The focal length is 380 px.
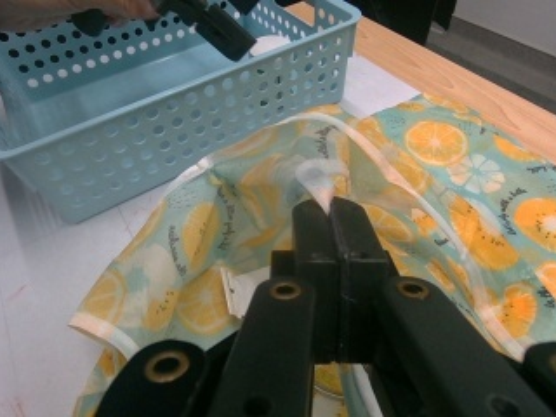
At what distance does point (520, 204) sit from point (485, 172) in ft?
0.116

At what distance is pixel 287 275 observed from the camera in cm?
8.7

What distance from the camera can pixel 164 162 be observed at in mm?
299

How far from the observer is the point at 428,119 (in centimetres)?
32.9

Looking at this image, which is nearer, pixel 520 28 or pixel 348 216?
pixel 348 216

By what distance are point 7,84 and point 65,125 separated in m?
0.062

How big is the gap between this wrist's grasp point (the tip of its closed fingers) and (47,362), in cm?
21.1

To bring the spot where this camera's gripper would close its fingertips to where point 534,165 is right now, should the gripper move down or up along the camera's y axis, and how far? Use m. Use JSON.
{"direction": "up", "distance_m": 0.039}

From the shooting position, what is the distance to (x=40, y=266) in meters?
0.276

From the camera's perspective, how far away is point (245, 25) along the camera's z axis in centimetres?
47.3

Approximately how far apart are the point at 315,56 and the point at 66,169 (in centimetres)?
20.6

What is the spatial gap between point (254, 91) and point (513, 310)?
0.235m

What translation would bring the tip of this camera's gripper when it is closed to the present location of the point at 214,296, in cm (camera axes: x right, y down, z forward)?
(-5.3, 4.9, 13.0)

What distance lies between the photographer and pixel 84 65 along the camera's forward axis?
408 mm

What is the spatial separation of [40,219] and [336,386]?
25.7 cm

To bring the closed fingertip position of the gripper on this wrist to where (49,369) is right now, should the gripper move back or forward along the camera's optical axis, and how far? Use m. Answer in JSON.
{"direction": "forward", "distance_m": 0.116}

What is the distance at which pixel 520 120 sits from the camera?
36.6 cm

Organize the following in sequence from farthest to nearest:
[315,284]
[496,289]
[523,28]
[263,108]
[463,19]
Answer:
[463,19] → [523,28] → [263,108] → [496,289] → [315,284]

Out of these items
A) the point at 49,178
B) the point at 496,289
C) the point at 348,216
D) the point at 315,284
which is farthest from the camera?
the point at 49,178

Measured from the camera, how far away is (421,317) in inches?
2.49

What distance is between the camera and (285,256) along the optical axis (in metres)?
0.092

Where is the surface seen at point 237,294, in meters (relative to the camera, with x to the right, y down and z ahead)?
(-0.025, 0.053, 0.235)

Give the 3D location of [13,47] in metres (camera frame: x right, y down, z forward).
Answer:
(-0.253, -0.154, 0.368)

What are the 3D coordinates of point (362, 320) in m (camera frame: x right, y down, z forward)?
(0.018, 0.023, 0.078)

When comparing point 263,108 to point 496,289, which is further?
point 263,108

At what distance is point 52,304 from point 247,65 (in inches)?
8.41

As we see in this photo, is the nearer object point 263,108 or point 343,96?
point 263,108
